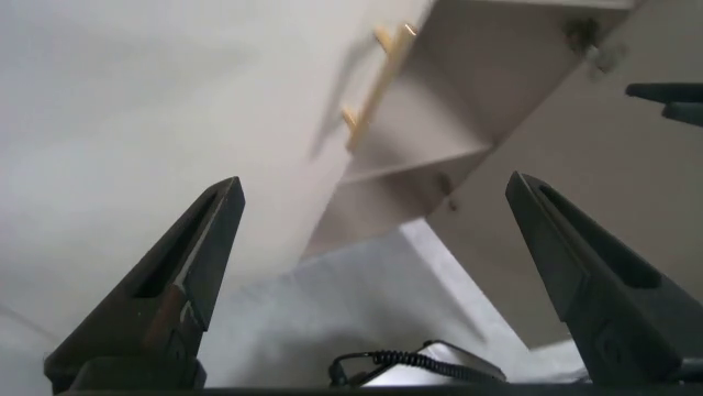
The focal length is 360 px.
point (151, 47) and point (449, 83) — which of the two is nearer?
point (151, 47)

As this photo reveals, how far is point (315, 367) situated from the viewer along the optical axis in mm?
764

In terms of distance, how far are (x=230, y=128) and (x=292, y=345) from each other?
619 mm

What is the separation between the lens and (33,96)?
0.178 m

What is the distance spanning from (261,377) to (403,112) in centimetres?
59.8

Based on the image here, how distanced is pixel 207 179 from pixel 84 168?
9.9 centimetres

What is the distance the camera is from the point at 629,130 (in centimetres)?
51.9

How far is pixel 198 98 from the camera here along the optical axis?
0.233 meters

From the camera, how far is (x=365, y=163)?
1.852ft

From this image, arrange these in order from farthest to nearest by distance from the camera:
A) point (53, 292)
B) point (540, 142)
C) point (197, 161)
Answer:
point (540, 142) > point (53, 292) > point (197, 161)

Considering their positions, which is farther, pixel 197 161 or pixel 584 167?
pixel 584 167

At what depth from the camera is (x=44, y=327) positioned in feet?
1.405

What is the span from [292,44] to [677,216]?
595 millimetres

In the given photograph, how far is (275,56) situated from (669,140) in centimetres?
55.0

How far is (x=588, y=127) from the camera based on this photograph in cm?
55.9

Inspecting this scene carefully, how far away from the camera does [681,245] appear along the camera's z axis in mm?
524

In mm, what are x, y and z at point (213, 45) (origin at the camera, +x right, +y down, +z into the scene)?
(-81, -91, 205)

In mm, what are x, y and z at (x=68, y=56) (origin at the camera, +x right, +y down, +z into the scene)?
(-139, -70, 170)

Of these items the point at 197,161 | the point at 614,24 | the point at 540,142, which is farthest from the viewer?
the point at 540,142

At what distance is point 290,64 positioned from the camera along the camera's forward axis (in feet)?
0.841

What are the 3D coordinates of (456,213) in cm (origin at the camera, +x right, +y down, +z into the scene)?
(24.0, 2.9, 82.9)

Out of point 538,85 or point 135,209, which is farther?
point 538,85

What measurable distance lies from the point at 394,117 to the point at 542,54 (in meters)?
0.262
